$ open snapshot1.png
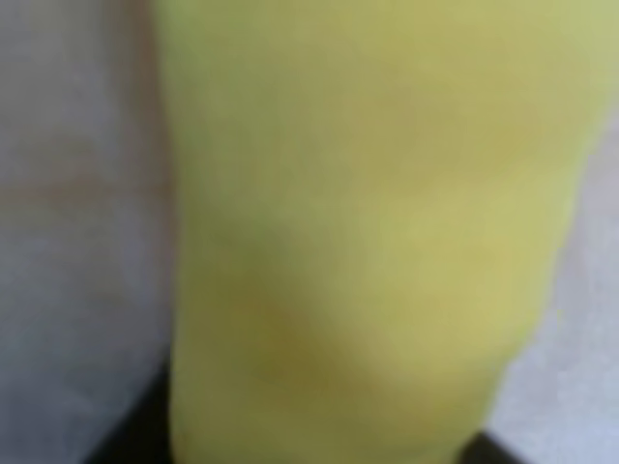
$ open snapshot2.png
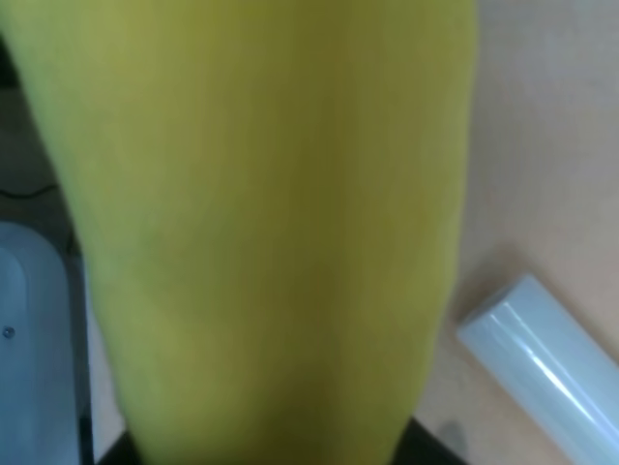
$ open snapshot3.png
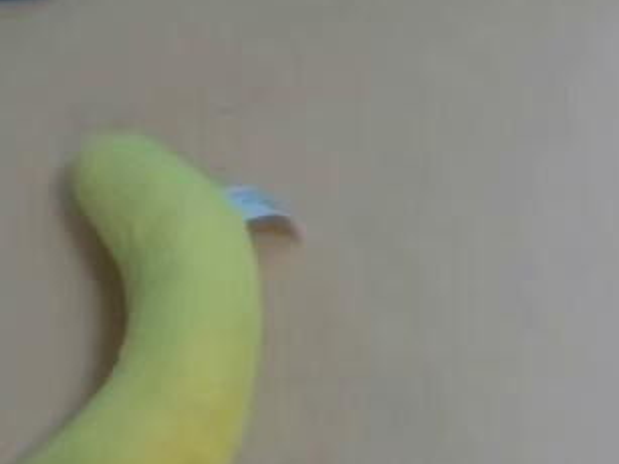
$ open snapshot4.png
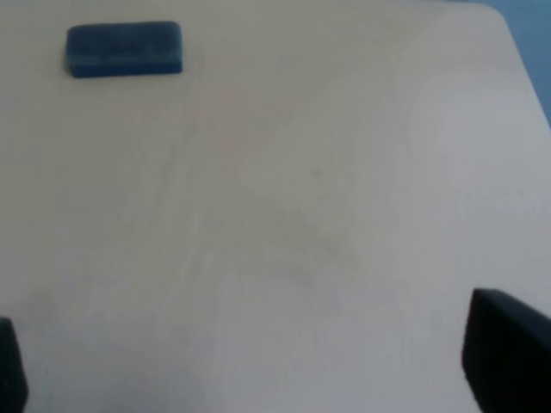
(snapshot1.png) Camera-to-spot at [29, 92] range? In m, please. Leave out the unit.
0.094
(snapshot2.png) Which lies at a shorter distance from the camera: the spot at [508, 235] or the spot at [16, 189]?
spot at [508, 235]
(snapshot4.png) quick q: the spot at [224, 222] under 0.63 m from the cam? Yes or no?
Yes.
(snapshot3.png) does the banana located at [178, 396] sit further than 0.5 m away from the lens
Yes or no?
No.
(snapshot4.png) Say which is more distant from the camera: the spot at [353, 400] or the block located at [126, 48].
block located at [126, 48]
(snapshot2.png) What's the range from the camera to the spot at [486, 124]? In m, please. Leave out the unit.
0.340
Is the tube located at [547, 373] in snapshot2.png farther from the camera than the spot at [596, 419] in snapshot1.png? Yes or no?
Yes.
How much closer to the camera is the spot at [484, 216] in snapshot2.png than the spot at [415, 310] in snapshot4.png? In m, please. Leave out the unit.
0.067
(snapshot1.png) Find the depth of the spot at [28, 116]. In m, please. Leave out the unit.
0.096
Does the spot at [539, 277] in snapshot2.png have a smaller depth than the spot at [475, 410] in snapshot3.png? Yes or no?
Yes.
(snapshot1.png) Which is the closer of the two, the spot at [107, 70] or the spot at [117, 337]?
spot at [107, 70]
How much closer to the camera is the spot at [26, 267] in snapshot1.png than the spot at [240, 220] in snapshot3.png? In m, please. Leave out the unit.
0.321
